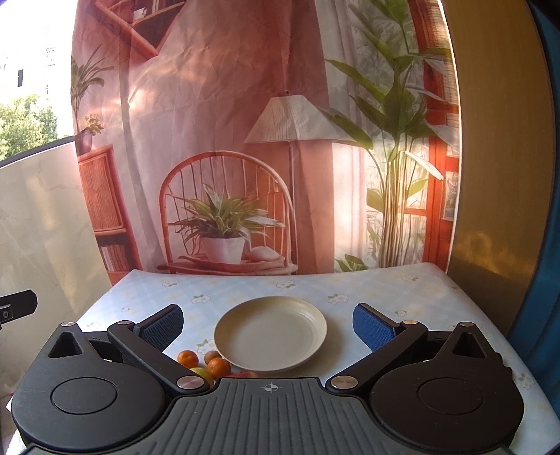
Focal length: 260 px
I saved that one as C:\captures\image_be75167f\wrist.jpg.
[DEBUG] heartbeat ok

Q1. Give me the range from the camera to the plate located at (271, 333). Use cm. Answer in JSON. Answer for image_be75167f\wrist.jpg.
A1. {"answer_cm": 45.7}

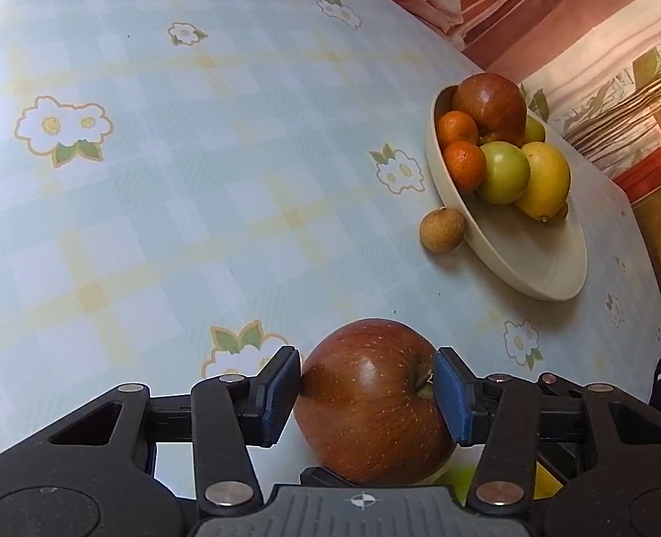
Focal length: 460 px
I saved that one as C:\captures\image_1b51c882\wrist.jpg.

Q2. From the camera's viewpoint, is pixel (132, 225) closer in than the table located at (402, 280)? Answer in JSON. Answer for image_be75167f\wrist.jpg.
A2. {"answer": false}

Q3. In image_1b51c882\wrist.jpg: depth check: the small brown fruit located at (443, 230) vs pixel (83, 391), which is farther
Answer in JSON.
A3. {"answer": "small brown fruit located at (443, 230)"}

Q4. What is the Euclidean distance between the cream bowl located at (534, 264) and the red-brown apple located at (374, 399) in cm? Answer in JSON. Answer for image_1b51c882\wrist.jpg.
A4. {"answer_cm": 25.5}

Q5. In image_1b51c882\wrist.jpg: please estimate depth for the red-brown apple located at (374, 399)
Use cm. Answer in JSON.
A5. {"answer_cm": 14.1}

